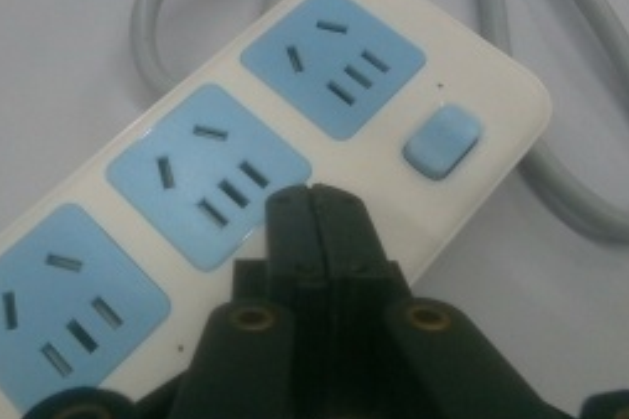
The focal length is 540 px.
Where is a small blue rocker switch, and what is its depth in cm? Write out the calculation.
Location: (442, 137)
Endpoints: (424, 124), (462, 159)
Apparent size = √((462 − 424)² + (159 − 124)²) = 52 px
Actual size ≈ 1.2 cm
Depth = focal length × actual size ÷ apparent size = 540 × 1.2 ÷ 52 = 12.5 cm
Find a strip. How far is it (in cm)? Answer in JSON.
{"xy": [196, 207], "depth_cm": 11.6}
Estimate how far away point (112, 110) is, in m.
0.16
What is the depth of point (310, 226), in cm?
8.7
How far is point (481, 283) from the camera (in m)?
0.14
